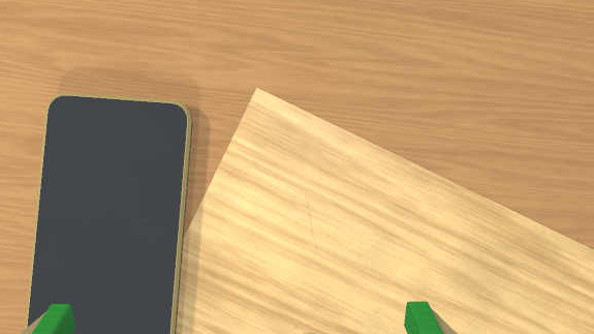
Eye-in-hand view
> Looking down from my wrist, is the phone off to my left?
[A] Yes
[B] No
A
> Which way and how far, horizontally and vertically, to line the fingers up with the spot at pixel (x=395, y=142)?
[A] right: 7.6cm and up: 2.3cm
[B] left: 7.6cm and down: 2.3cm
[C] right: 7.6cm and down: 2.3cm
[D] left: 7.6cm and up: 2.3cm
A
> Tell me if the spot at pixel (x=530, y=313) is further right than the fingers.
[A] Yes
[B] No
A
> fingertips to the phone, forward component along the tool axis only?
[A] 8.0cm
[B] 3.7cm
A
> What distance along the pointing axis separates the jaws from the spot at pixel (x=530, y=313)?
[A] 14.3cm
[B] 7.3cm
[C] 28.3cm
B
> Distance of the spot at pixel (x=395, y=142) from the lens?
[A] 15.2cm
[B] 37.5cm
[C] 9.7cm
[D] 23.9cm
D
